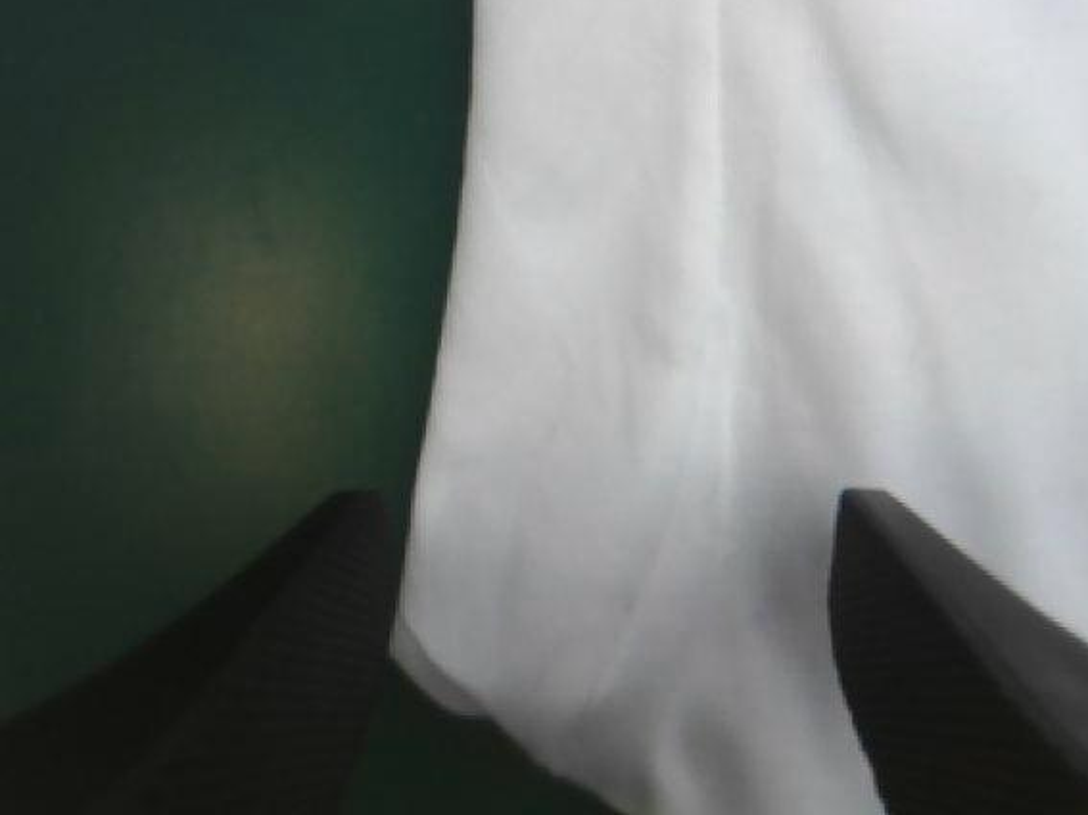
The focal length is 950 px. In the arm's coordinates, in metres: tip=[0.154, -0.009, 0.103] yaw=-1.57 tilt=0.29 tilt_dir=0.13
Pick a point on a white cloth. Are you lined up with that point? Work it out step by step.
White cloth: at (847, 200)
Spot straight below the gripper: (622, 497)
Offset right in the image ≈ 0.035 m
Offset up in the image ≈ 0.045 m
Image right, in the arm's axes = (cos(yaw), sin(yaw)) = (cos(-1.57), sin(-1.57)) = (0.001, -1.000)
Image up, in the arm's axes = (-sin(yaw), cos(yaw)) = (1.000, 0.001)
Move = offset right * image right + offset up * image up = 0.035 * (0.001, -1.000) + 0.045 * (1.000, 0.001) = (0.045, -0.035) m
Target = tip + move = (0.154, -0.009) + (0.045, -0.035) = (0.199, -0.044) m
Distance to move = sqrt(0.045^2 + (-0.035)^2) = 0.057 m
Lined up (within 0.02 m)? 0.057 >= 0.02, so no
